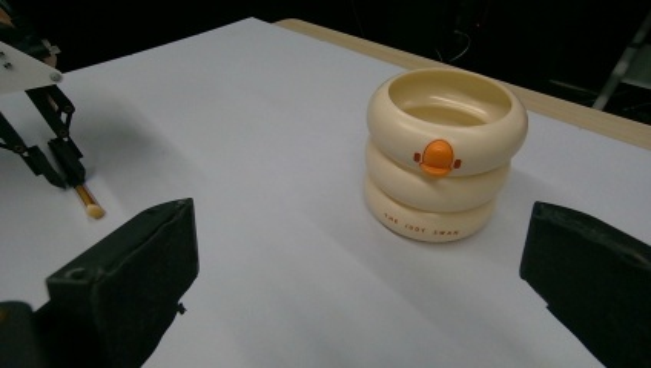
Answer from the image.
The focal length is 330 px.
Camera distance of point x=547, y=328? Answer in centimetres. 20.1
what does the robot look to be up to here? Probably putting a thin stick-like item into the cup
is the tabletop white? Yes, it's white.
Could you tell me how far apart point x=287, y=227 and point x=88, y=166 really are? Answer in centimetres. 23.1
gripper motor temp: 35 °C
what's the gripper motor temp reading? 35 °C
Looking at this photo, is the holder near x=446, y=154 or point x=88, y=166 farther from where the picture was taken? point x=88, y=166
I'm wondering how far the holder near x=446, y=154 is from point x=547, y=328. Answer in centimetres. 12.5
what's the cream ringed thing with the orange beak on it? A duck-themed cup or holder
